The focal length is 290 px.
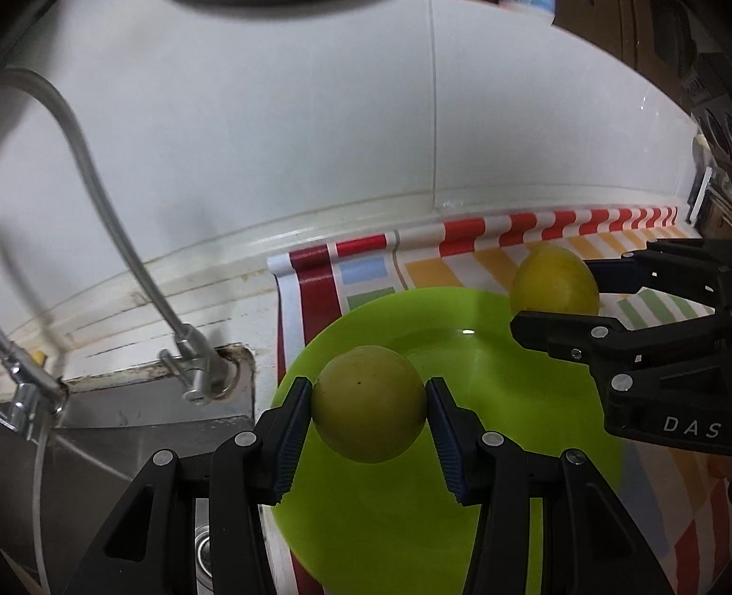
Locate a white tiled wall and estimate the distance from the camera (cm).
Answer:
(372,128), 20.2 cm

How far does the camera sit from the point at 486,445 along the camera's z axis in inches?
2.78

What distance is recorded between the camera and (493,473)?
6.2cm

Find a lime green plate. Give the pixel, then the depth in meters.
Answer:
(491, 367), 0.180 meters

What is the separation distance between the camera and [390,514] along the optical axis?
0.402 ft

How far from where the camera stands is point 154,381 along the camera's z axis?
0.213 meters

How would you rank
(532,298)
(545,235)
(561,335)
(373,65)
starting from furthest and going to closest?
(545,235) → (373,65) → (532,298) → (561,335)

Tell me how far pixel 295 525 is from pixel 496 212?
298mm

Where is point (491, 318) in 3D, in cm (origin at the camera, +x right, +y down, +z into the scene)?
(9.1, 1.5, 19.8)

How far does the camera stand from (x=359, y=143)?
0.208m

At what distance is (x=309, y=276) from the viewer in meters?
0.261

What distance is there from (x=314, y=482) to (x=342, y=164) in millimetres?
223

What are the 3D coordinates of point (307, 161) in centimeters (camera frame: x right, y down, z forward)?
(-4.6, -10.8, 21.0)

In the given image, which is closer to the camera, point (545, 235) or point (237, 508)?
point (237, 508)

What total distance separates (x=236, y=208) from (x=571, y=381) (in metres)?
0.287

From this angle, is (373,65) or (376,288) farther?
(376,288)

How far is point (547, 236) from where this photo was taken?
0.286 meters

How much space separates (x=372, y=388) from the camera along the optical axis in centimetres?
9.8

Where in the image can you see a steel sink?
(87, 438)

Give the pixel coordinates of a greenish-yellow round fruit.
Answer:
(370, 402)

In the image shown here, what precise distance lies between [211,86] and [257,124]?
0.163ft
